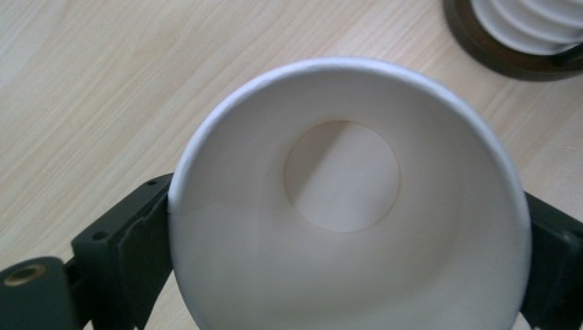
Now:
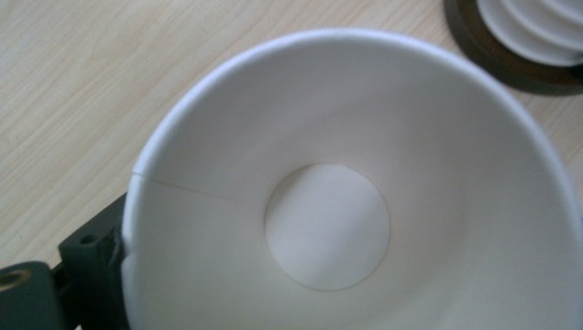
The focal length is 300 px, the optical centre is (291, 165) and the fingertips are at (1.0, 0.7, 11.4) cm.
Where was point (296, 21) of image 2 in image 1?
[311, 17]
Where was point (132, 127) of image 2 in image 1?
[173, 112]
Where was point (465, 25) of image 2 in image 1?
[460, 20]
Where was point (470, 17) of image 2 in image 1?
[465, 13]
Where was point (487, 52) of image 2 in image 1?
[478, 44]
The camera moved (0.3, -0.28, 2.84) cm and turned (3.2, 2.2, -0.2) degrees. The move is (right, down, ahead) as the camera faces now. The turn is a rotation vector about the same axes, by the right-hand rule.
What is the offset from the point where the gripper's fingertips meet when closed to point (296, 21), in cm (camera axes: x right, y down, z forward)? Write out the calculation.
Same point in image 1: (311, 17)
Lens distortion: small
Corrected for the turn = (311, 17) rotated by (-3.2, -2.2, 0.2) degrees = (300, 38)
Disparity in y = 38 - 21 = 17 px
Pixels from centre = 38 - 165 = -127 px
Depth = (focal length · move down - pixels from centre · move ahead) / disparity = (300 · (-0.28) - (-127) · 2.84) / 17 = (-84 - (-360.68)) / 17 = 276.68 / 17 = 16.3 cm
Right of the camera = (x - centre x) · depth / focal length = (296 - 291) · 16.3 / 300 = 0.3 cm
Down from the camera = (y - centre y) · depth / focal length = (21 - 165) · 16.3 / 300 = -7.8 cm
Offset = (right, down, depth) - fingertips = (0.3, -7.8, 16.3) - (1.0, 0.7, 11.4) = (-0.7, -8.5, 4.9) cm
Is that point where the fingertips would close? no
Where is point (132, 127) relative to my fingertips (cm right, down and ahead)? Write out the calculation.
Same point in image 1: (173, 112)
Lens distortion: small
Corrected for the turn = (173, 112) rotated by (-3.2, -2.2, 0.2) degrees = (161, 128)
Disparity in x = 161 - 132 = 29 px
Pixels from centre = 161 - 291 = -130 px
Depth = (focal length · move right - pixels from centre · move ahead) / disparity = (300 · 0.3 - (-130) · 2.84) / 29 = (90 - (-369.2)) / 29 = 459.2 / 29 = 15.8 cm
Right of the camera = (x - centre x) · depth / focal length = (132 - 291) · 15.8 / 300 = -8.4 cm
Down from the camera = (y - centre y) · depth / focal length = (127 - 165) · 15.8 / 300 = -2.0 cm
Offset = (right, down, depth) - fingertips = (-8.4, -2.0, 15.8) - (1.0, 0.7, 11.4) = (-9.4, -2.7, 4.4) cm
Is that point where the fingertips would close? no
